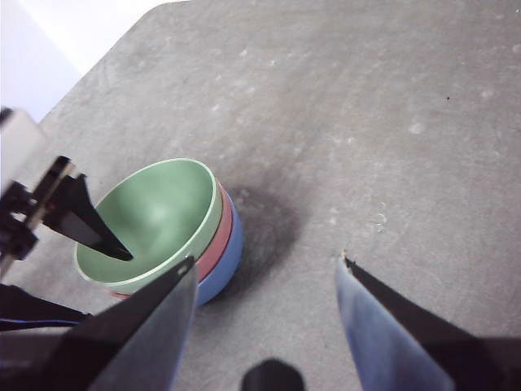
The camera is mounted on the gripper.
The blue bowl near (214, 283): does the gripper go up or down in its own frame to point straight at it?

down

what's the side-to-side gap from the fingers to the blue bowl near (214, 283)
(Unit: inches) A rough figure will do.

2 left

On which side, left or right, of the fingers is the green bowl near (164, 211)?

left

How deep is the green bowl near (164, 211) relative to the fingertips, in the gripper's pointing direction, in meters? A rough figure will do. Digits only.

0.28

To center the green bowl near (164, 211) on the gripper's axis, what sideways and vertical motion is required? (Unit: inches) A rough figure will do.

5 left; 4 down

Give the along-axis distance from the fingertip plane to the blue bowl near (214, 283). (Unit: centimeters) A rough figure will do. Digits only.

19

